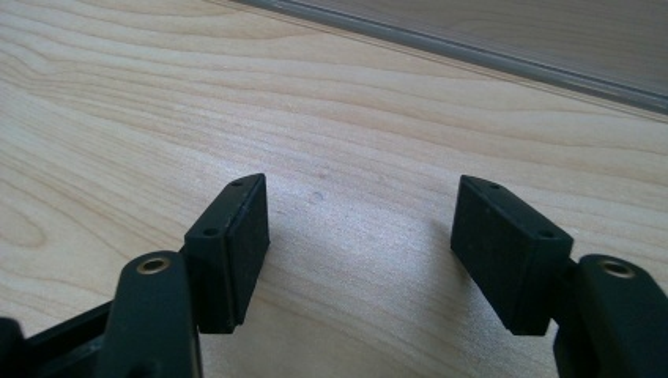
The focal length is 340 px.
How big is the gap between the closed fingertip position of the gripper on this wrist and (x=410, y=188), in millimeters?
20

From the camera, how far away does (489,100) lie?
0.455 feet

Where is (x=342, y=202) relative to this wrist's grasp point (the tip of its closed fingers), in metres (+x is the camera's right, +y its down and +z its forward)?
(-0.006, -0.002, 0.003)

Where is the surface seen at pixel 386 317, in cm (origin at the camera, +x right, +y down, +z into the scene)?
(1.5, 3.7, 9.8)

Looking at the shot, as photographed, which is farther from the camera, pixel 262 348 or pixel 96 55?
pixel 96 55

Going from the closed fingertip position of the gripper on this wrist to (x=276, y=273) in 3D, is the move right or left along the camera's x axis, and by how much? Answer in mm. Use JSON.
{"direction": "left", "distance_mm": 26}

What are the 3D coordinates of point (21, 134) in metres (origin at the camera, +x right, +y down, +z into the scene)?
(-0.117, -0.020, 0.128)

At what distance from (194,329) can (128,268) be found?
0.066ft

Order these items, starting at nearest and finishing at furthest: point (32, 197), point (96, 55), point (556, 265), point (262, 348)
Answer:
point (556, 265) → point (262, 348) → point (32, 197) → point (96, 55)

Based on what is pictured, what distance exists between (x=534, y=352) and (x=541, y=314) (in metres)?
0.034

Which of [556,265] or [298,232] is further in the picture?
[298,232]

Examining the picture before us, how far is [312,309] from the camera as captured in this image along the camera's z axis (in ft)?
0.323

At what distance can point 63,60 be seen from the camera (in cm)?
14.7

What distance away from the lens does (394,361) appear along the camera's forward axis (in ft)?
0.302

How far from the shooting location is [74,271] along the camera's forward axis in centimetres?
10.3

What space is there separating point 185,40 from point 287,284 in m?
0.121

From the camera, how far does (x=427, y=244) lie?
0.356 ft

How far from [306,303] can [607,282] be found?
0.231ft

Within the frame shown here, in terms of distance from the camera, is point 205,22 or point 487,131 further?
point 205,22

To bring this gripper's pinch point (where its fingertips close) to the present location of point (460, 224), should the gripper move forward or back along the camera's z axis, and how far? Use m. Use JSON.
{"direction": "back", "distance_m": 0.023}

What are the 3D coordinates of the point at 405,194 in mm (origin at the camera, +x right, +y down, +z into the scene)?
(25, 2, 117)

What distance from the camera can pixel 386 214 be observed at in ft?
0.372

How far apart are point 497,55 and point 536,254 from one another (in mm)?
117

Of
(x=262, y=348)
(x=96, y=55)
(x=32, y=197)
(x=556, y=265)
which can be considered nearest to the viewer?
(x=556, y=265)

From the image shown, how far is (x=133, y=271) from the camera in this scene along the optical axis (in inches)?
2.38

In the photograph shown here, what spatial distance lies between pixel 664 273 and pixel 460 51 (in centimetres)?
10.9

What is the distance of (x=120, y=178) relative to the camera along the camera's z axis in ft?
0.389
